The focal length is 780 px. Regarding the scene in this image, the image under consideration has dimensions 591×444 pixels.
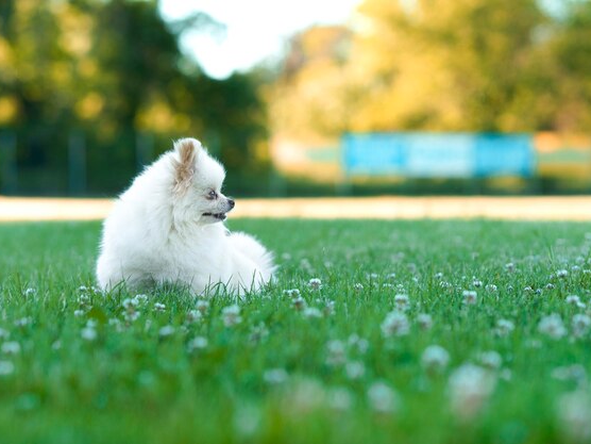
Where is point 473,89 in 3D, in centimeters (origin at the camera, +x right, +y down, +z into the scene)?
(852, -631, 3746)

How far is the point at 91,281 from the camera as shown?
6.07 meters

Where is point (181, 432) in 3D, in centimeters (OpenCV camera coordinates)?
(-33, 61, 228)

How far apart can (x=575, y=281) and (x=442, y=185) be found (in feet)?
84.0

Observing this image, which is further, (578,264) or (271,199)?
(271,199)

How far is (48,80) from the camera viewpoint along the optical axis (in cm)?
3533

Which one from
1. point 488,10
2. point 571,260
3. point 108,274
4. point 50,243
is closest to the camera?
point 108,274

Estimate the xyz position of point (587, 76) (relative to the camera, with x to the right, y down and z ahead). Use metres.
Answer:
(13.90, -6.94, 37.21)

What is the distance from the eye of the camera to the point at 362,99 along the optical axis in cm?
4421

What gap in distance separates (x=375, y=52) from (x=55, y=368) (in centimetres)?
3853

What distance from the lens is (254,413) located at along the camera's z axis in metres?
2.34

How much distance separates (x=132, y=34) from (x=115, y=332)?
3243 cm

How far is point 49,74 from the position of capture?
1385 inches

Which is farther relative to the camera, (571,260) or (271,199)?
(271,199)

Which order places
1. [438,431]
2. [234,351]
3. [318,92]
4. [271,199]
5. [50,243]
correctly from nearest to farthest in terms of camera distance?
[438,431], [234,351], [50,243], [271,199], [318,92]

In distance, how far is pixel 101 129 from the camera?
33.3 m

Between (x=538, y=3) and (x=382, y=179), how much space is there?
1465 centimetres

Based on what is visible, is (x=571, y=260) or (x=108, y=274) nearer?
(x=108, y=274)

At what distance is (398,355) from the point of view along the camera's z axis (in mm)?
3185

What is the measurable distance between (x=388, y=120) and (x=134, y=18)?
13573 millimetres

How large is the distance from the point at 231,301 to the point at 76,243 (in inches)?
243

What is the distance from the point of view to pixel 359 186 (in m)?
29.9

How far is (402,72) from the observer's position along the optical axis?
39593 mm
